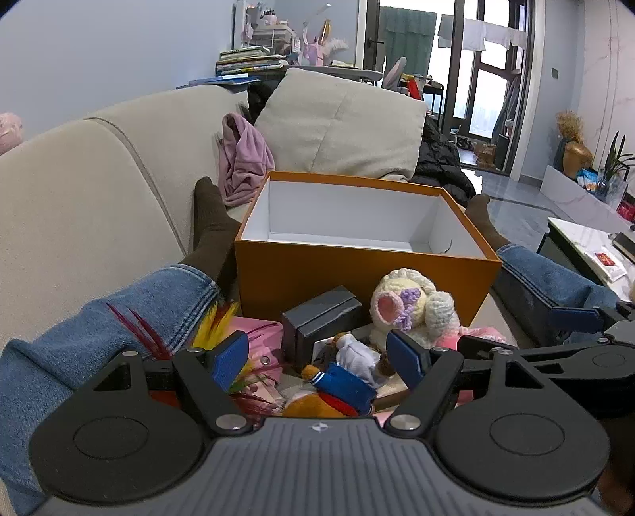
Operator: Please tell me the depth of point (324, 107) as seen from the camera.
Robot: 678 mm
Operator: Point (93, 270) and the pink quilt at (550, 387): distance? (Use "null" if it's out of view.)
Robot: null
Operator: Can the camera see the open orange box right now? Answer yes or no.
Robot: yes
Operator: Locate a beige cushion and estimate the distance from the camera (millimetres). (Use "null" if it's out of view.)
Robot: (341, 123), 675 mm
